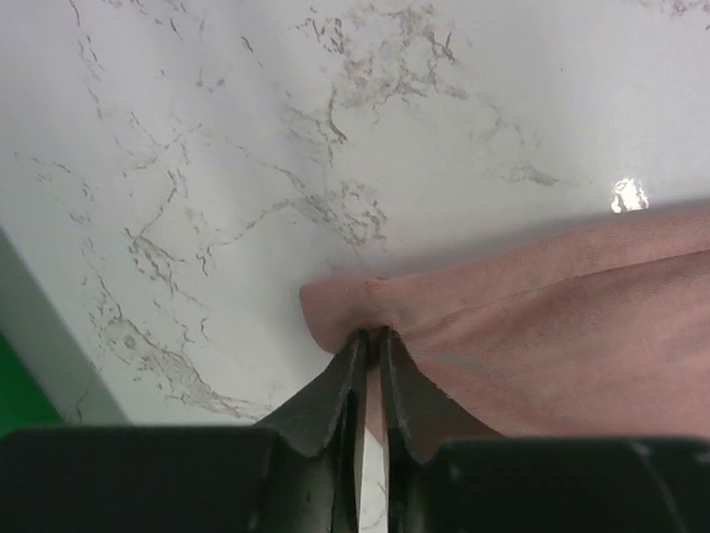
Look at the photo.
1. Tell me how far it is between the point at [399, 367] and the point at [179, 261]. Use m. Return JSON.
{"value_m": 0.084}
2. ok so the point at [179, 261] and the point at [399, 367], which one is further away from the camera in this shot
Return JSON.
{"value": "point at [179, 261]"}
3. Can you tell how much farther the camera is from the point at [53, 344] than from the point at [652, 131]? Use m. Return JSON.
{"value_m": 0.045}
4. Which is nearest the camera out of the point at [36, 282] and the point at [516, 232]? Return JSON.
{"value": "point at [516, 232]"}
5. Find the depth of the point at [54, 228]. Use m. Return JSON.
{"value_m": 0.159}
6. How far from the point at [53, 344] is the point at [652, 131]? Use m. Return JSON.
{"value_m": 0.201}
